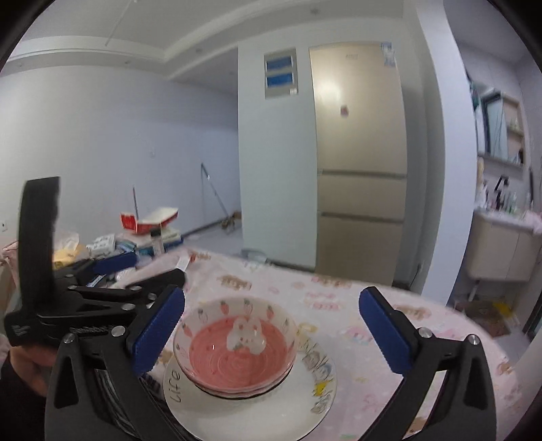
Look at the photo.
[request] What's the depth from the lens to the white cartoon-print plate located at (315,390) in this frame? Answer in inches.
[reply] 7.1 in.
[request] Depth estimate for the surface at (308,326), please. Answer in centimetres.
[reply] 33.8 cm or so.
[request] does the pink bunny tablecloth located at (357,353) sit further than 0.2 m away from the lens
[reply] Yes
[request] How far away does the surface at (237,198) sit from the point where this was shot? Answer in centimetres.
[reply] The camera is 390.8 cm from the surface at (237,198).
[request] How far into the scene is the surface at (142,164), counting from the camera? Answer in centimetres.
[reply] Its depth is about 220.5 cm.
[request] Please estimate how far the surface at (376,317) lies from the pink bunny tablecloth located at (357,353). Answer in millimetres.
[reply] ~251 mm
